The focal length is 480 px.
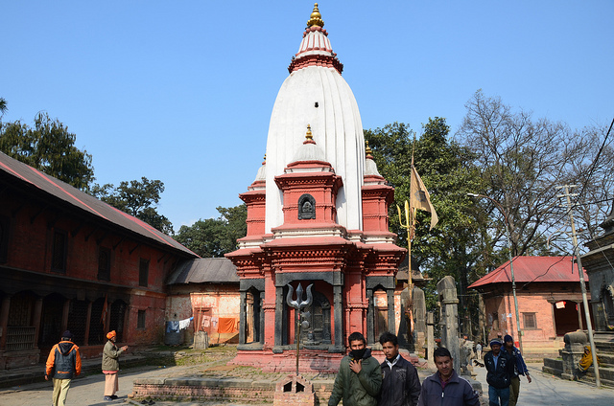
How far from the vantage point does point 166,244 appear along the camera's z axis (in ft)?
86.9

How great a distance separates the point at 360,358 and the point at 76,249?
17656mm

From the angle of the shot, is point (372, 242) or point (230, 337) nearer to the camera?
point (372, 242)

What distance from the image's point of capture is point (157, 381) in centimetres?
1282

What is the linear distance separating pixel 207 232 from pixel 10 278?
30510 millimetres

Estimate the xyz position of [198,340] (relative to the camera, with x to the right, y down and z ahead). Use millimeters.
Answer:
(-5616, 7100, 24625)

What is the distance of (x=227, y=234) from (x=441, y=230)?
74.7 feet

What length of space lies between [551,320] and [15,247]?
26414 mm

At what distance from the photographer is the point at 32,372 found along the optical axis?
15195 millimetres

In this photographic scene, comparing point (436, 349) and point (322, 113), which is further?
point (322, 113)

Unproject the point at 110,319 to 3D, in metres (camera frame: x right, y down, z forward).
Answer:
(-9.17, 5.45, 22.31)

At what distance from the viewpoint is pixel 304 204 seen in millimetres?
17484

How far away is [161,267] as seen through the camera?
2788 centimetres

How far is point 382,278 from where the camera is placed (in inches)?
699

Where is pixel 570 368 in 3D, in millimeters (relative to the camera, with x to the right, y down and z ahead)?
(9083, 5708, 16469)

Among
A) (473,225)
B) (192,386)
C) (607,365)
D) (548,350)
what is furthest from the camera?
(473,225)

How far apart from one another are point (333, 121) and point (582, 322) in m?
23.2

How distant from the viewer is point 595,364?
579 inches

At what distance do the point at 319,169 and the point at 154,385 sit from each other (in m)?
9.10

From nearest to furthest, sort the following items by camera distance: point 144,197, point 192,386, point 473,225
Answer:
point 192,386 < point 473,225 < point 144,197

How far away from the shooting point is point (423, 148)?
1291 inches

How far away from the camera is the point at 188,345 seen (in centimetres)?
2655
